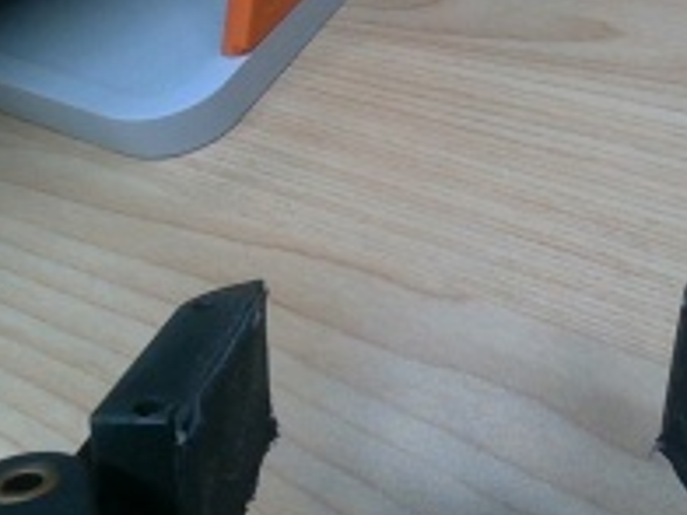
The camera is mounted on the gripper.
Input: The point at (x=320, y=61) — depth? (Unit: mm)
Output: The point at (x=320, y=61) sits about 209 mm away.
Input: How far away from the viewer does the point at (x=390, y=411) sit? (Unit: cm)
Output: I'd estimate 14.2 cm.
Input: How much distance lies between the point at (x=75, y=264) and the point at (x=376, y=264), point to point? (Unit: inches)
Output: roughly 2.7 in
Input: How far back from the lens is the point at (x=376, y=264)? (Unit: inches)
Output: 6.5 in.
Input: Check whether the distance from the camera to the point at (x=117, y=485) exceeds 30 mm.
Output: Yes.
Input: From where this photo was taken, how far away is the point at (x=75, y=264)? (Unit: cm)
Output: Roughly 17.7 cm.
